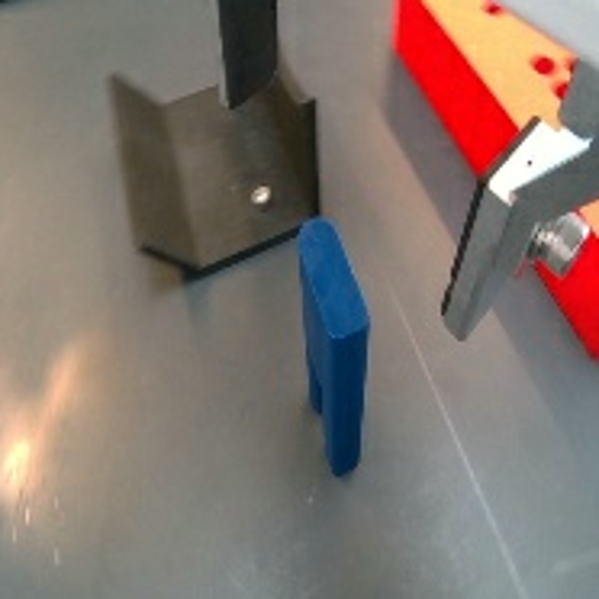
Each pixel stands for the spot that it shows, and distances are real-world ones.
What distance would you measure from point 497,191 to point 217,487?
0.190m

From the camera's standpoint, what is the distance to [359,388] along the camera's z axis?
0.193 meters

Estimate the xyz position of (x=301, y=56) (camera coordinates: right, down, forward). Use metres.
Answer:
(0.001, -0.142, 0.387)

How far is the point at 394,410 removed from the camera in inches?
10.26

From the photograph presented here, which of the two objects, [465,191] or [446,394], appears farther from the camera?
[465,191]

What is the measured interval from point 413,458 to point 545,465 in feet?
0.210

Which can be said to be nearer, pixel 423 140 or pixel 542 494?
pixel 542 494

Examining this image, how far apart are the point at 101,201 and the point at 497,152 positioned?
0.253 m

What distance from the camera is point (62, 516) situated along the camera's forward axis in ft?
0.817

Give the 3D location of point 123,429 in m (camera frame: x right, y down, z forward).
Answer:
(-0.091, 0.051, 0.266)

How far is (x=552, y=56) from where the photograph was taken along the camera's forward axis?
0.965 ft

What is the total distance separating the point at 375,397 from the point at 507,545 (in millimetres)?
80

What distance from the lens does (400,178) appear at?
32.8 cm

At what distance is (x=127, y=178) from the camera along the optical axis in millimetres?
292

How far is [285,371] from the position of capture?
27.4cm

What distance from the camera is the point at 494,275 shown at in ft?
0.372

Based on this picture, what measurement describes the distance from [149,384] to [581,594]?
0.222m

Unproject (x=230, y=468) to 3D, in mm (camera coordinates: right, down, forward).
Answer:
(-34, 63, 254)

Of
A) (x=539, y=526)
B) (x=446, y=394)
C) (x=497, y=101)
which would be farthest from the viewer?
(x=497, y=101)

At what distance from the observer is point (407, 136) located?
344 millimetres

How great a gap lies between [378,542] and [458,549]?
1.45 inches

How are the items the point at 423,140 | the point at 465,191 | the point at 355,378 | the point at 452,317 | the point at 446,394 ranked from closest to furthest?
the point at 452,317 < the point at 355,378 < the point at 446,394 < the point at 465,191 < the point at 423,140
